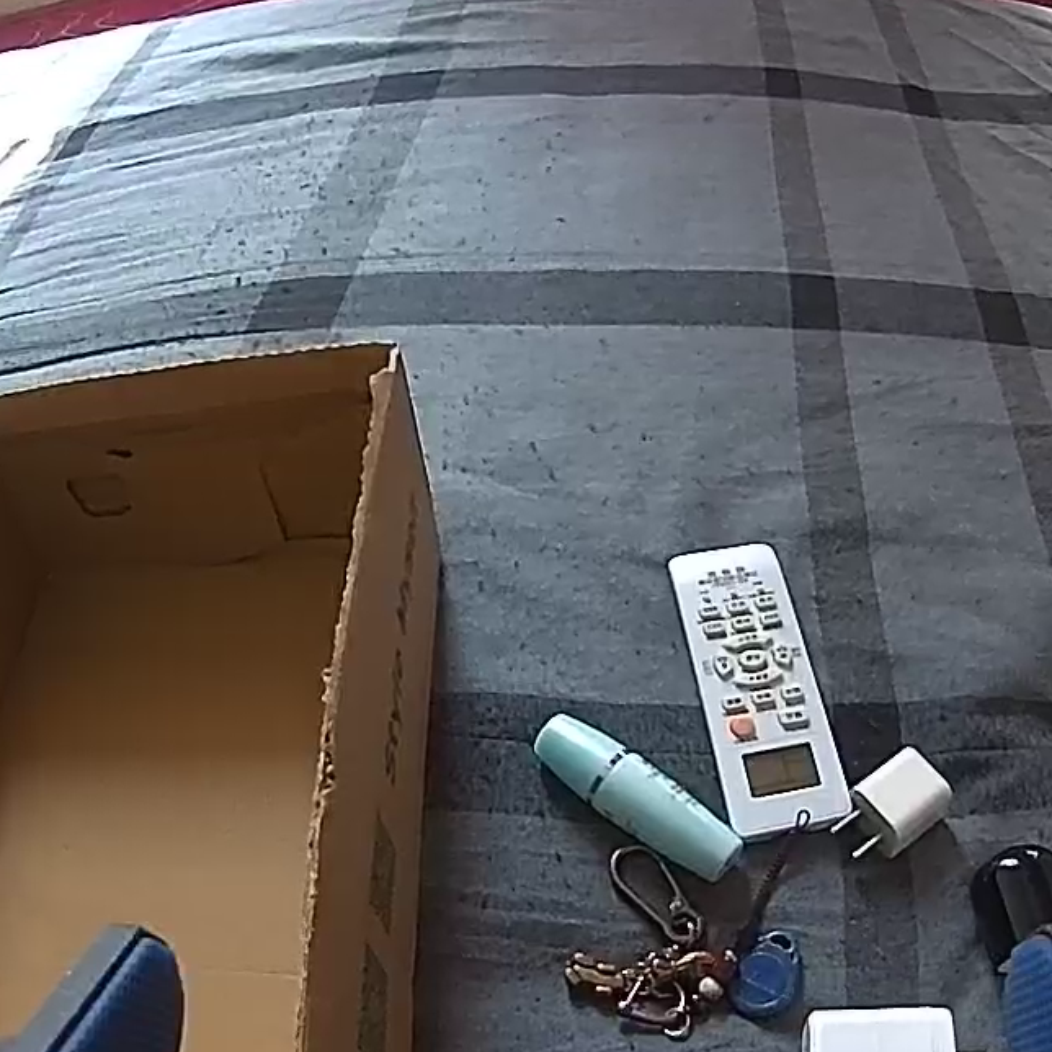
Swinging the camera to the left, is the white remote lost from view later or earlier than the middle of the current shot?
Earlier
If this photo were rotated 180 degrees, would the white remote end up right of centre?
No
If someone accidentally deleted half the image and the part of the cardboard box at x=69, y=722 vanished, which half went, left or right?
Left
